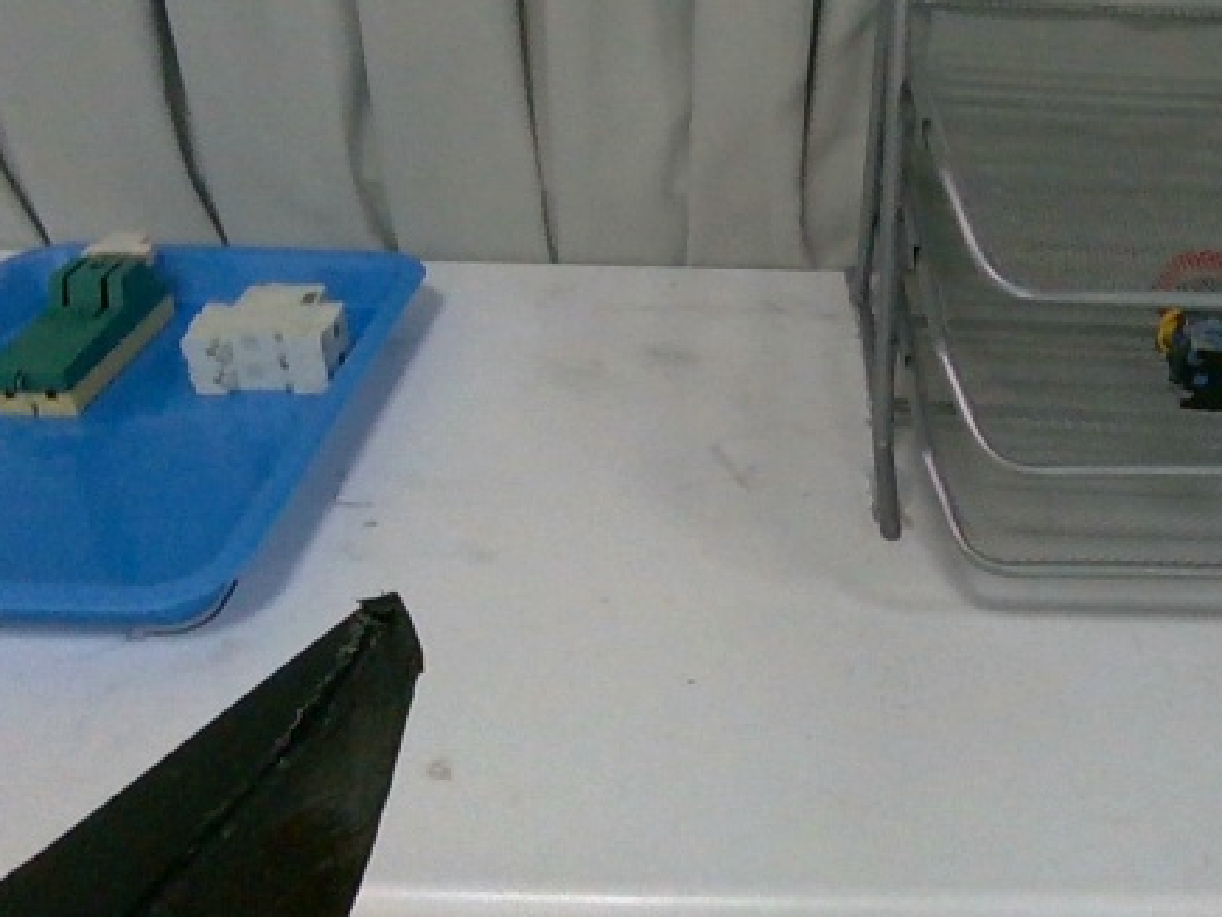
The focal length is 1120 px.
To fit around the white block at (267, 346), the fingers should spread 83 mm.
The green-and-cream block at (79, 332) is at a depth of 603 mm.
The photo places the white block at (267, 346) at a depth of 584 mm.
